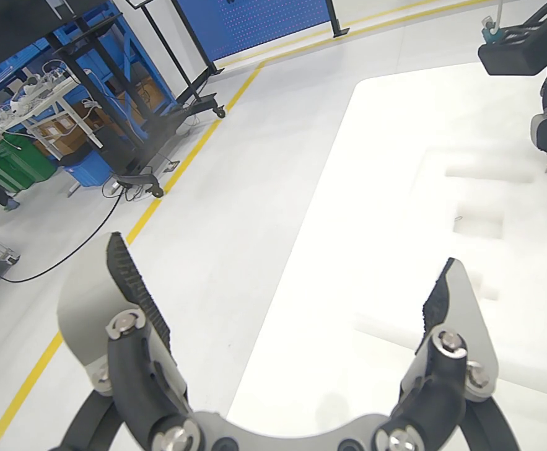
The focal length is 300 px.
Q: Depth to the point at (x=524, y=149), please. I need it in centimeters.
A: The estimated depth of the point at (x=524, y=149) from the camera is 36 centimetres.
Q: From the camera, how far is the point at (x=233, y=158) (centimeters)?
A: Judging by eye, the point at (x=233, y=158) is 205 centimetres from the camera.
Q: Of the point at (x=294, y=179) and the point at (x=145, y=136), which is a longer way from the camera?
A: In this photo, of the point at (x=294, y=179) and the point at (x=145, y=136), the more distant one is the point at (x=145, y=136).
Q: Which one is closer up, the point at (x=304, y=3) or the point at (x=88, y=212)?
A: Out of the point at (x=304, y=3) and the point at (x=88, y=212), closest to the camera is the point at (x=88, y=212).
